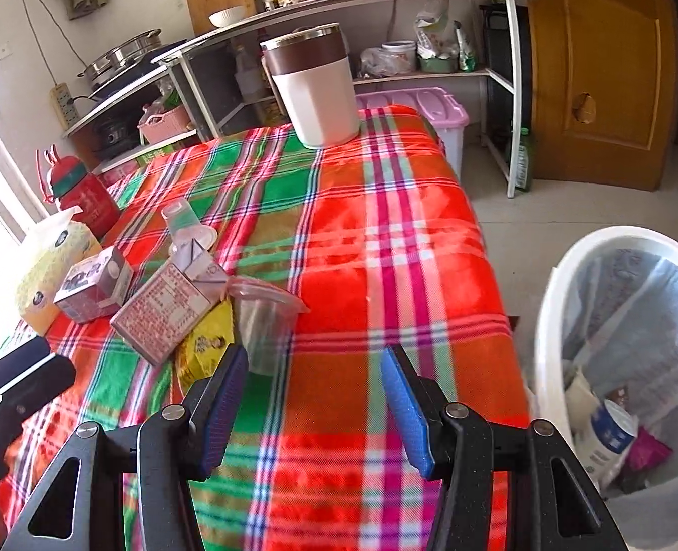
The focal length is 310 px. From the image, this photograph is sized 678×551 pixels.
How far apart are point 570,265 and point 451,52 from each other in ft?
3.51

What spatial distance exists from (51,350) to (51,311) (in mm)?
49

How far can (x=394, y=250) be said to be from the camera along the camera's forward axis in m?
0.20

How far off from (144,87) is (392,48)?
0.90m

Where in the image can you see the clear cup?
[264, 324]

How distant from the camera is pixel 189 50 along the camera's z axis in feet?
2.29

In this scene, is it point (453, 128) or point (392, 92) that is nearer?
point (453, 128)

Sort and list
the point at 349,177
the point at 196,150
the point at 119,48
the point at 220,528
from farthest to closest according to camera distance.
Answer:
the point at 119,48 → the point at 196,150 → the point at 349,177 → the point at 220,528

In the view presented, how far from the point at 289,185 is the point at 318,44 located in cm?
14.8

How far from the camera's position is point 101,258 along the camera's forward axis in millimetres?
217

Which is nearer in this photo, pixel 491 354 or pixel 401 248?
pixel 491 354

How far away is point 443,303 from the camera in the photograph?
0.536 ft

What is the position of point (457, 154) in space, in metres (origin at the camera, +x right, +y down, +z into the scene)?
(0.353, -0.353, 0.812)

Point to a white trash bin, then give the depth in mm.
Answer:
(550, 319), 137 mm

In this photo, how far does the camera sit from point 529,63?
707 millimetres

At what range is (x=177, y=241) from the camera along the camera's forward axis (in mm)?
243

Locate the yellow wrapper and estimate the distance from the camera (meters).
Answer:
[204,344], 0.149 meters

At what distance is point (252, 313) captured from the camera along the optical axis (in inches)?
5.78

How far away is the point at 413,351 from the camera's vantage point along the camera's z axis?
151mm

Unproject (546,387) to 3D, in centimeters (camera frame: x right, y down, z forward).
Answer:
(10.0, 5.2, 11.5)
